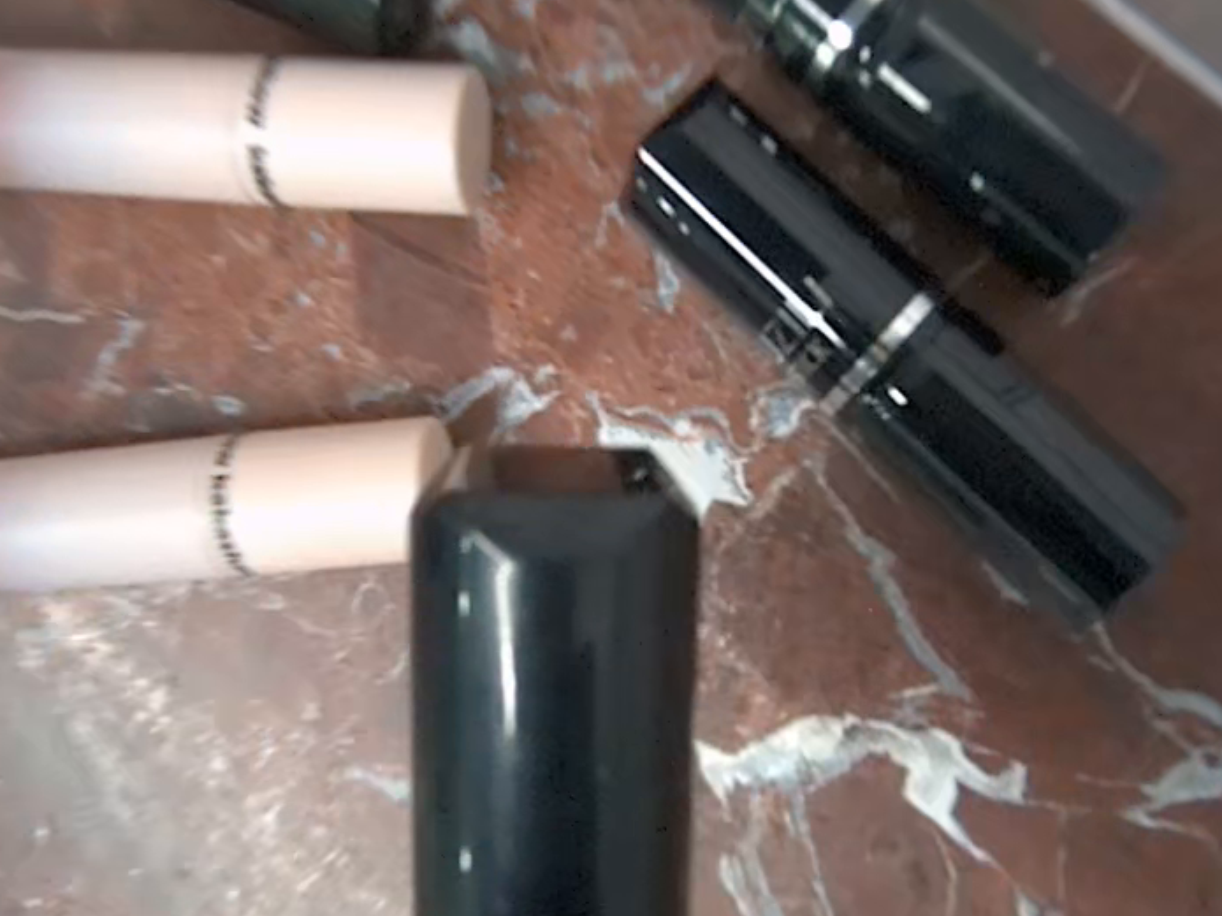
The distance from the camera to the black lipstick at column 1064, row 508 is 0.14m.
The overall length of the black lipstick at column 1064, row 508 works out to 0.08m.
